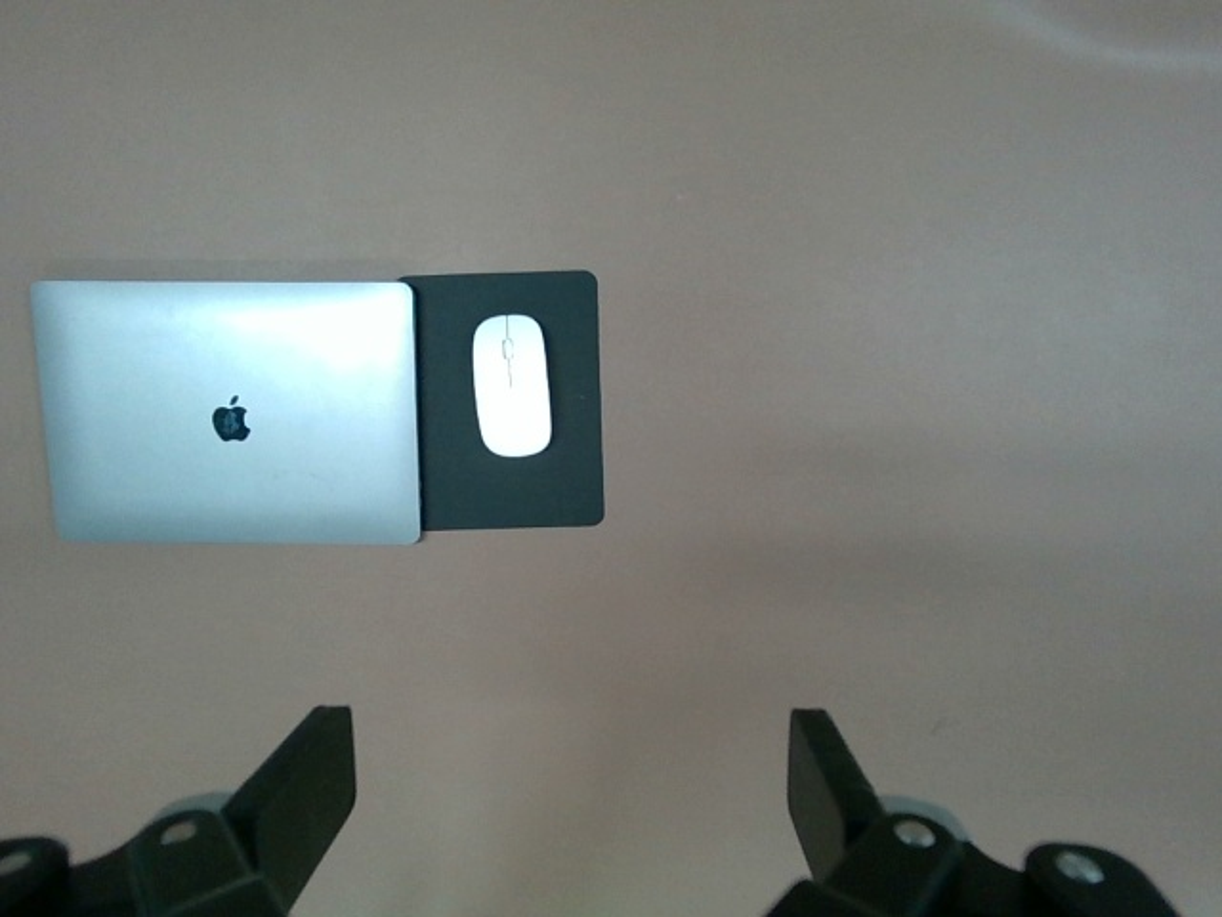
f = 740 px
> With pixel x growing to the right, is the x of the laptop minus the x of the white mouse positive or negative?
Negative
> To crop away whatever lies beyond the white mouse, on the side opposite the laptop, which edge of the image would you trim, right or left?
Right
> Is the white mouse more likely than the laptop to fit entirely within the robot hand?
Yes
> Standing equally far from each, which of the white mouse or the laptop would call for the shorter focal length to fill the shot?
The laptop
